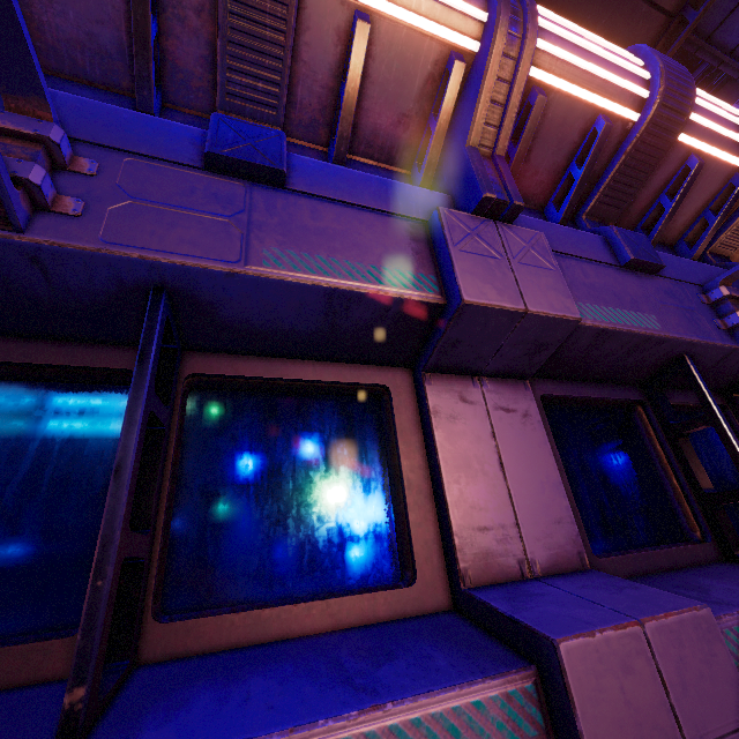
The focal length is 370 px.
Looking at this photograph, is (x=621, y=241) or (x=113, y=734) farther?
(x=621, y=241)

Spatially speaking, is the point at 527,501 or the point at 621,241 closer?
the point at 527,501

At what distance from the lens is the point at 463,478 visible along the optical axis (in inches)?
83.1

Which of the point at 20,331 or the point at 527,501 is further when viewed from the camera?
the point at 527,501

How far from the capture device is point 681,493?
2.93m

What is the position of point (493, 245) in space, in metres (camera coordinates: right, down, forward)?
(0.78, -0.78, 2.33)

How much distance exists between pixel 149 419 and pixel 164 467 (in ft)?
0.82

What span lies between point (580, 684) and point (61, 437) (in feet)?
7.90

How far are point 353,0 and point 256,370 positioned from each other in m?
2.26

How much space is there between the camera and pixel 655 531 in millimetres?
2797

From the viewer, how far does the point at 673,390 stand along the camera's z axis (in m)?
3.43

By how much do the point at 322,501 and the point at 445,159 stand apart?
2.56m

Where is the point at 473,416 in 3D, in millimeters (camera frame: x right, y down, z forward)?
(663, 297, 2346)

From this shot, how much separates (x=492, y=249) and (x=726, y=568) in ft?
8.69

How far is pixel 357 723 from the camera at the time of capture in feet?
3.67

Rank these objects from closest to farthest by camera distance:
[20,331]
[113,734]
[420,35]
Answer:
1. [113,734]
2. [20,331]
3. [420,35]

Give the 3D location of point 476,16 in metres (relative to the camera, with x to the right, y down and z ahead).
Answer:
(0.69, -2.27, 2.38)

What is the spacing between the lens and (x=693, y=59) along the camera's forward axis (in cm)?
5178

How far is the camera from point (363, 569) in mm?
1986

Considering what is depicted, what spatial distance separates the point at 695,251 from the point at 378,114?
3.56 m

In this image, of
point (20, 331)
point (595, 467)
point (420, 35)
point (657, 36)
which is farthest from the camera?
point (657, 36)

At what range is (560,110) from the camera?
2840 millimetres

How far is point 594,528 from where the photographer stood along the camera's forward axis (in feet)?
8.60
